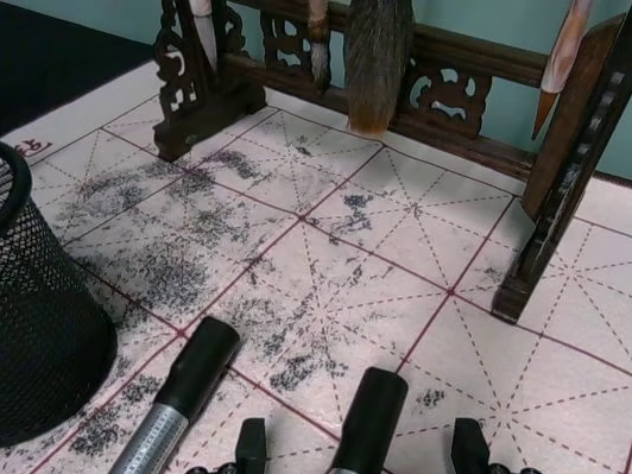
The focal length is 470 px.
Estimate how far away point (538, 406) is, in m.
0.209
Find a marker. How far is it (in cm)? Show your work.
Position in the image: (196, 368)
Opposite edges: (129, 442), (164, 464)
Apparent size = √((164 - 129)² + (464 - 442)²) = 41 px
Physical size ≈ 1.7 cm
Depth = focal length × physical size / apparent size = 470 × 1.7 / 41 = 19.5 cm
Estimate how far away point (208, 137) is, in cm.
35.3
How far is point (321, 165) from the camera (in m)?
0.329
